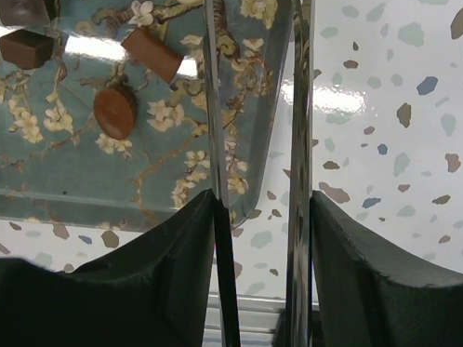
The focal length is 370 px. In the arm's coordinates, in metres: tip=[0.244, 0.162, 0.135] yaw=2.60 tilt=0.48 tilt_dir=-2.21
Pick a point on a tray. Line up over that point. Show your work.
Tray: pixel (28, 121)
Spot straight below the gripper: (256, 114)
Offset right in the picture ≈ -0.159 m
Offset up in the picture ≈ 0.000 m
Picture right, in the arm's axes = (cos(yaw), sin(yaw)) = (cos(2.60), sin(2.60)) = (-0.857, 0.516)
Picture up, in the arm's axes = (-sin(yaw), cos(yaw)) = (-0.516, -0.857)
Move = offset right · picture right + offset up · picture up = -0.159 · (-0.857, 0.516) + 0.000 · (-0.516, -0.857) = (0.136, -0.082) m
Goal = tip + move = (0.244, 0.162) + (0.136, -0.082) = (0.380, 0.080) m
Length of the move = √(0.136² + (-0.082)²) = 0.159 m
Already lined up (within 0.02 m)? 0.159 ≥ 0.02, so no
